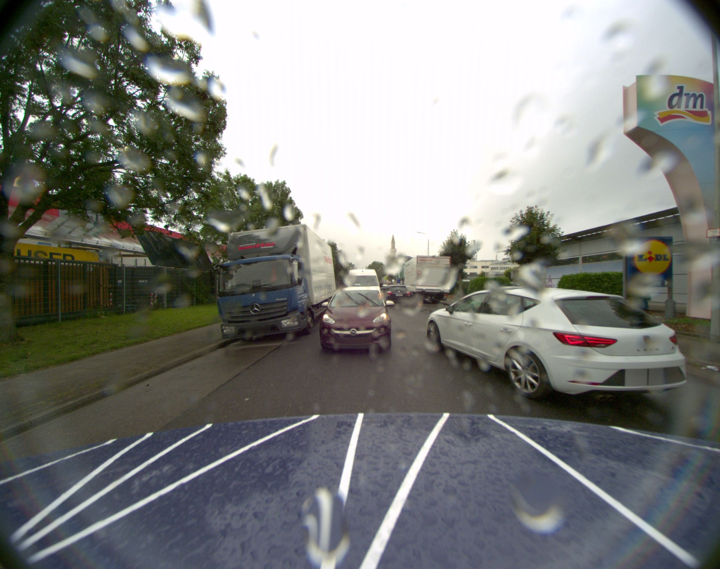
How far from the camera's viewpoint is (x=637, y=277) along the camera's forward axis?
28.5 feet

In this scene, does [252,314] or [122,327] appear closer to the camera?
[252,314]

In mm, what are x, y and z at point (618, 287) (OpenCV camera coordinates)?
(11218, 4, 11029)

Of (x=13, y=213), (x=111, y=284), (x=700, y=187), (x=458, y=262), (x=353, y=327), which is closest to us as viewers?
(x=353, y=327)

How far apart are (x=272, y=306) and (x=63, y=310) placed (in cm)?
1042

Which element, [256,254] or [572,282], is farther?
[572,282]

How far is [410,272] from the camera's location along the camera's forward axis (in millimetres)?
21843

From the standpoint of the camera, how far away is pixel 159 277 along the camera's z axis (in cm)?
1441

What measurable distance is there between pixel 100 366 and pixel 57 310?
6729 mm

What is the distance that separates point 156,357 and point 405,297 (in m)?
13.8

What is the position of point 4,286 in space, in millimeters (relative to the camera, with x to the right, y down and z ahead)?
(-8727, -13, 6189)

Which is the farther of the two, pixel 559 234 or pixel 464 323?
pixel 559 234

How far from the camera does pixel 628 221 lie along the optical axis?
1421 cm

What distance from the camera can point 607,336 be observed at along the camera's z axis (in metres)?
2.68

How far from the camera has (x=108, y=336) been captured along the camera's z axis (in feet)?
27.2

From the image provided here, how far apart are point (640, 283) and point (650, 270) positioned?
523 mm

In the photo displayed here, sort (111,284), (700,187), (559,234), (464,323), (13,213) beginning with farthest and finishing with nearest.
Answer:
(559,234), (111,284), (700,187), (13,213), (464,323)

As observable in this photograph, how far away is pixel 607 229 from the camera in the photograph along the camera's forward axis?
16.2m

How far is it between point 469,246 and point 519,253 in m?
12.2

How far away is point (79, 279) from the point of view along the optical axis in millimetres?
10544

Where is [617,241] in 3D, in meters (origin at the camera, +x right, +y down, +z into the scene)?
(16.62, -2.95, 16.44)

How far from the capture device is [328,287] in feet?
38.7

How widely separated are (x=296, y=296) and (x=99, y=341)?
626 centimetres
